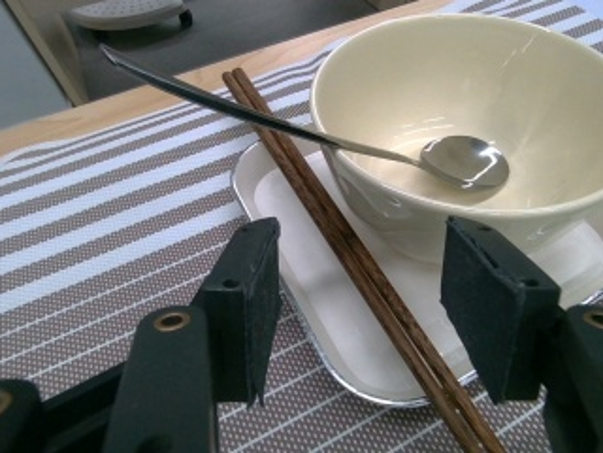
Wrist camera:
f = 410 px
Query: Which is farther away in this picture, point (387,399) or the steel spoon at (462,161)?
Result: The steel spoon at (462,161).
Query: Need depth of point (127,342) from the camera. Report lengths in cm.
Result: Looks like 17.6 cm.
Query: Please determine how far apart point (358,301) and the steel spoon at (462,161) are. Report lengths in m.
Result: Just about 0.087 m.
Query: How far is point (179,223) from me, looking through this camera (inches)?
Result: Point (179,223) sits about 8.4 in away.
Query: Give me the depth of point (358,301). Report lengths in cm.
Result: Approximately 17.4 cm.
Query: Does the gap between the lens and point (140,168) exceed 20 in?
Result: no
